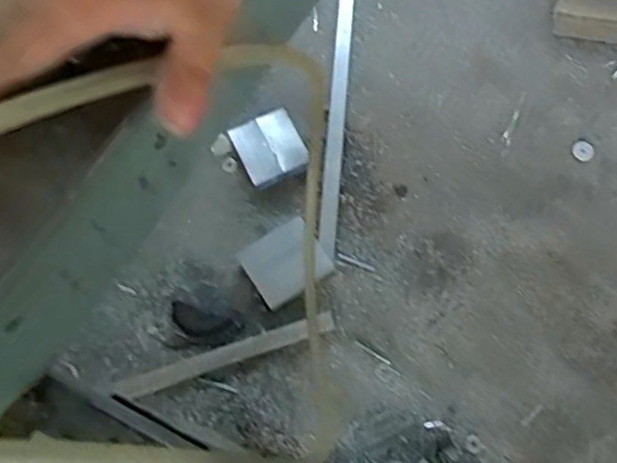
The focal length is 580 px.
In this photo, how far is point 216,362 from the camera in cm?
69.8

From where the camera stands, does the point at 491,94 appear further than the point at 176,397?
Yes

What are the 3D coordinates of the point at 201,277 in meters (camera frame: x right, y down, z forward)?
(-0.123, 0.055, 0.737)

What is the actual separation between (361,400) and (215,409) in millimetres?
164

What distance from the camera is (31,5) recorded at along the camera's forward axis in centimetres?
28.3

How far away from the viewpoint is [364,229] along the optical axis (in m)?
0.731

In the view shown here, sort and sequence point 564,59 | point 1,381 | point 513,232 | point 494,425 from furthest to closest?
point 564,59 → point 513,232 → point 494,425 → point 1,381

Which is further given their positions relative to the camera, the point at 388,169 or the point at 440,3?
the point at 440,3

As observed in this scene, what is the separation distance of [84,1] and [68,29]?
0.015 m

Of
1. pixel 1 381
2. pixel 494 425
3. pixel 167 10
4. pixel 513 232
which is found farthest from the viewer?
pixel 513 232

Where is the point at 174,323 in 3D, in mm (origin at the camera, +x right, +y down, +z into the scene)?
(-148, 106, 711)

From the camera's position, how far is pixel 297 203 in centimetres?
76.0

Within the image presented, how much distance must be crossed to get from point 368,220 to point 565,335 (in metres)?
0.282

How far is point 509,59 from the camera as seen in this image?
789mm

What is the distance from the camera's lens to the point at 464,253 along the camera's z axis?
2.319ft

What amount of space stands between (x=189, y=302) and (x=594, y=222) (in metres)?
0.515

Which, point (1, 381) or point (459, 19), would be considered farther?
point (459, 19)

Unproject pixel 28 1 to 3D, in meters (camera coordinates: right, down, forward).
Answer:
(-0.122, -0.104, 0.284)

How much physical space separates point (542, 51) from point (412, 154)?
25.5cm

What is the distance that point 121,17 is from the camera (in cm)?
28.1

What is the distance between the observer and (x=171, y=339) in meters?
0.724

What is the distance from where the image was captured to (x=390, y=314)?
0.691m

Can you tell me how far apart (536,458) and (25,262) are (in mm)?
560
